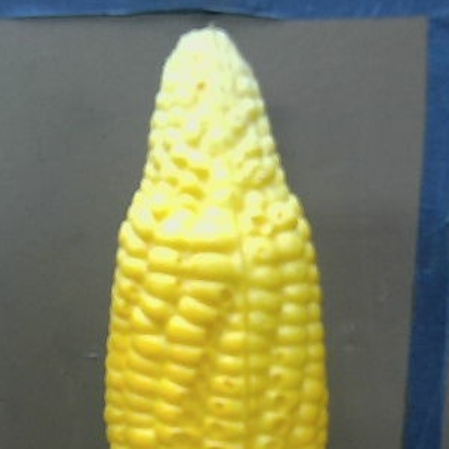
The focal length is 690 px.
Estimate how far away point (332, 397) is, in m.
0.179
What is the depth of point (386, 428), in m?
0.179
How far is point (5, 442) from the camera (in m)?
0.190
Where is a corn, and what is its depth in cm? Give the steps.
Location: (217, 383)
Edge pixels: (110, 334), (322, 334)
Size in the image = 322 − 110 = 212 px
Actual size ≈ 4.0 cm
Distance = focal length × actual size / size in the image = 690 × 4.0 / 212 = 13.0 cm
